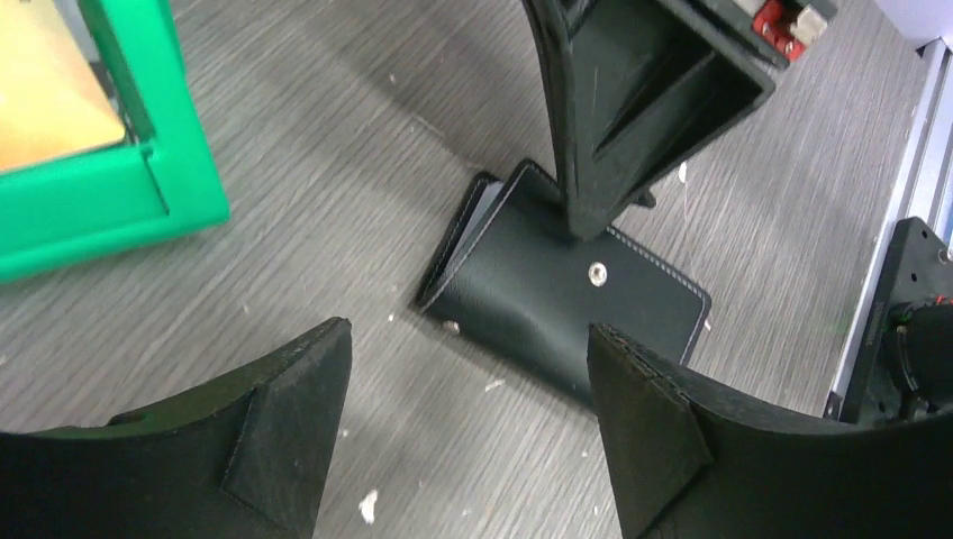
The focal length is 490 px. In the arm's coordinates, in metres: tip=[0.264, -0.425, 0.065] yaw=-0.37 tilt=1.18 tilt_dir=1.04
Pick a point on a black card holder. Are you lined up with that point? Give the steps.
Black card holder: at (520, 283)
Going straight down, the gripper lands at: (425, 348)
Gap right in the picture: about 0.030 m
Gap up in the picture: about 0.023 m
Picture right, in the arm's axes = (cos(yaw), sin(yaw)) = (cos(-0.37), sin(-0.37)) = (0.932, -0.362)
Picture up, in the arm's axes = (-sin(yaw), cos(yaw)) = (0.362, 0.932)
Move = gap right * picture right + gap up * picture up = 0.030 * (0.932, -0.362) + 0.023 * (0.362, 0.932) = (0.036, 0.011) m
Goal = tip + move = (0.264, -0.425) + (0.036, 0.011) = (0.300, -0.414) m
Length of the move = sqrt(0.036^2 + 0.011^2) = 0.038 m
Lined up (within 0.02 m)? 0.038 >= 0.02, so no
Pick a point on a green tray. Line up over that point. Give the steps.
Green tray: at (114, 199)
Going straight down, the gripper lands at: (425, 348)
Gap right in the picture: about -0.098 m
Gap up in the picture: about 0.029 m
Picture right, in the arm's axes = (cos(yaw), sin(yaw)) = (cos(-0.37), sin(-0.37)) = (0.932, -0.362)
Picture up, in the arm's axes = (-sin(yaw), cos(yaw)) = (0.362, 0.932)
Move = gap right * picture right + gap up * picture up = -0.098 * (0.932, -0.362) + 0.029 * (0.362, 0.932) = (-0.081, 0.063) m
Goal = tip + move = (0.264, -0.425) + (-0.081, 0.063) = (0.183, -0.362) m
Length of the move = sqrt((-0.081)^2 + 0.063^2) = 0.103 m
Lined up before the move (within 0.02 m)? 0.103 >= 0.02, so no
